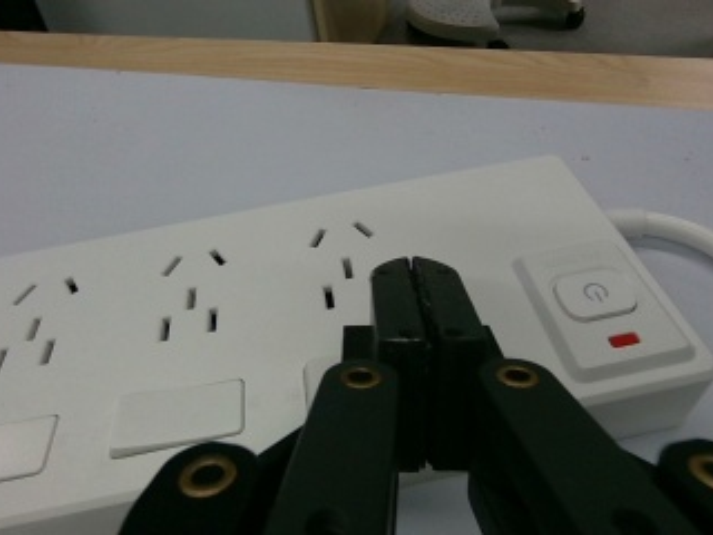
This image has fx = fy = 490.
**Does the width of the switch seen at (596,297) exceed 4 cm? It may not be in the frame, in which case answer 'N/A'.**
nope

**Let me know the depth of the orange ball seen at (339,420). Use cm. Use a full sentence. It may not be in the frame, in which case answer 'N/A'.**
N/A

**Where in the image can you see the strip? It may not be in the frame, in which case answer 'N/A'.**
(232,324)

